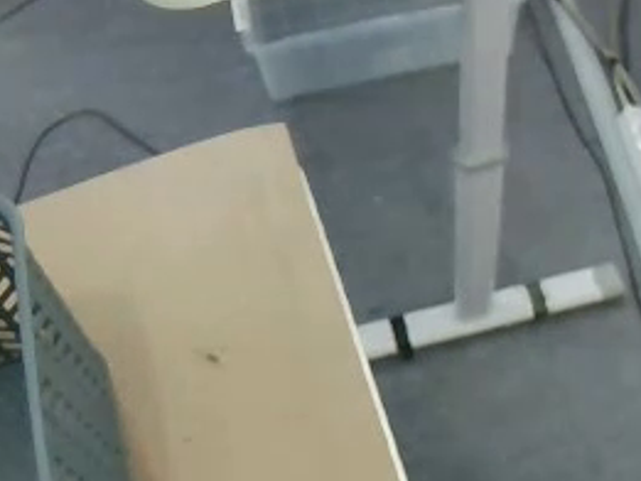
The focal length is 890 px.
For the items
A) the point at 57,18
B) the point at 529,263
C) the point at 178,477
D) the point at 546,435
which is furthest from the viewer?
the point at 57,18

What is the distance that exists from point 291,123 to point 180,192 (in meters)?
1.21

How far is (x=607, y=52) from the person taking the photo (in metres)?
1.70

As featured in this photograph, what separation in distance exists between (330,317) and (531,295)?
1024mm

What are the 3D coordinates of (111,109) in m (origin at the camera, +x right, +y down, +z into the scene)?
(-0.423, -0.274, 1.786)

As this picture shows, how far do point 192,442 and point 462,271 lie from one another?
2.901 ft

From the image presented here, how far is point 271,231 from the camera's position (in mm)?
487

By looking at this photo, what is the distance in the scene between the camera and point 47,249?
1.665ft

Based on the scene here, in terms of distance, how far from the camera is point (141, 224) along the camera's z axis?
505mm

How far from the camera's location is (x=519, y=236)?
4.954 ft

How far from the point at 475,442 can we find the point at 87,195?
947 mm

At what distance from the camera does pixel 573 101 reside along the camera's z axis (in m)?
1.65

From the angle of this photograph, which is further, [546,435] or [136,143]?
[136,143]

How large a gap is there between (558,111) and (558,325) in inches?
17.83

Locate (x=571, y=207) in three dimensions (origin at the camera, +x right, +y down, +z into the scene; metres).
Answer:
(0.437, -0.065, 1.531)

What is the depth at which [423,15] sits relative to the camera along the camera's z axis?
5.240ft

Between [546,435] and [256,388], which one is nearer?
[256,388]

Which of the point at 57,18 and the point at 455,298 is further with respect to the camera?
the point at 57,18

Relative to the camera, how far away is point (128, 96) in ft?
5.89

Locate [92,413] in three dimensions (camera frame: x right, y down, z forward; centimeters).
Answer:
(-10.3, 7.6, 38.8)

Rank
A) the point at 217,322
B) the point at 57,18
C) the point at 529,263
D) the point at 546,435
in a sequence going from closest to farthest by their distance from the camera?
the point at 217,322 < the point at 546,435 < the point at 529,263 < the point at 57,18

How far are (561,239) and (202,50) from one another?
0.83 m

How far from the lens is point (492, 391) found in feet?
4.49
